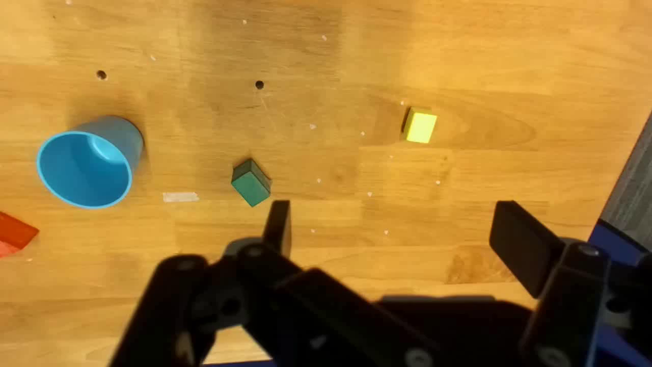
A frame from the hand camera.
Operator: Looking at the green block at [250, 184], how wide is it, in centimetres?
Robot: 3.9 cm.
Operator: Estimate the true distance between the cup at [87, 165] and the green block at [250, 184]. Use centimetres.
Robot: 16.6 cm.
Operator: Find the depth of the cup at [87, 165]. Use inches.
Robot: 15.3 in.
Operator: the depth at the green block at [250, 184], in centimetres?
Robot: 42.0 cm.
